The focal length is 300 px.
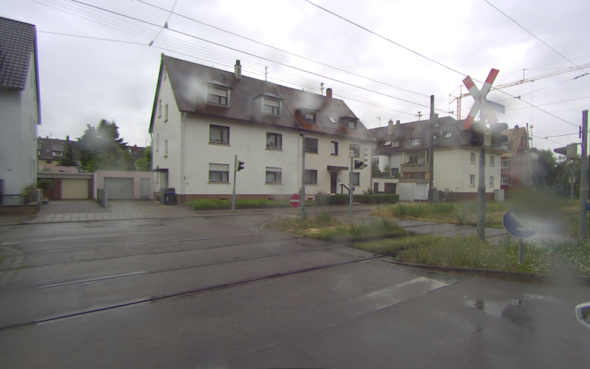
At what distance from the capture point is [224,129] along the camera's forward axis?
23179 mm

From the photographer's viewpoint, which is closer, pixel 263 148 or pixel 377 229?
pixel 377 229

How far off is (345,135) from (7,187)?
25.3m

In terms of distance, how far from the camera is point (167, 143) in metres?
23.3

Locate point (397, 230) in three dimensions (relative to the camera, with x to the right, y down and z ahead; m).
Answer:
(3.26, 1.37, 9.89)

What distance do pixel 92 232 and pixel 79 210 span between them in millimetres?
8015

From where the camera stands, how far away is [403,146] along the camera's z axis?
42.7 metres

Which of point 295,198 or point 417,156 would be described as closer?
point 295,198

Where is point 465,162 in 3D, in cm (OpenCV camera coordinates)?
(2148, -296, 3855)

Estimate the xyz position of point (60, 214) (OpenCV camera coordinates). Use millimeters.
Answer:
(-10683, 1190, 13670)

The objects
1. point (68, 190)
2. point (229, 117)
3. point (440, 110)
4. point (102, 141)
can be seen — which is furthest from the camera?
point (102, 141)

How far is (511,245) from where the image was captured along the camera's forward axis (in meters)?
7.19

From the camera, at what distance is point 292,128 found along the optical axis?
87.2 feet

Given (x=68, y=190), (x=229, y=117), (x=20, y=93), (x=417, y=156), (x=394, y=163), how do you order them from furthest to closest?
(x=394, y=163), (x=417, y=156), (x=68, y=190), (x=229, y=117), (x=20, y=93)

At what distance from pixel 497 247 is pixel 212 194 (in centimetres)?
1882

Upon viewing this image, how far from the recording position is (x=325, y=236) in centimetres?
857

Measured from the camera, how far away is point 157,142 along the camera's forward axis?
88.9ft

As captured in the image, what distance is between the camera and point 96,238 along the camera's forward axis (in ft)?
26.5

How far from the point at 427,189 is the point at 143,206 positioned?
28286mm

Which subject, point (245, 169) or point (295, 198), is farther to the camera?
point (245, 169)

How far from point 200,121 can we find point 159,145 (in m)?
6.27

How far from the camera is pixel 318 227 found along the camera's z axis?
10515 millimetres

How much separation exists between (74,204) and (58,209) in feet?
10.2
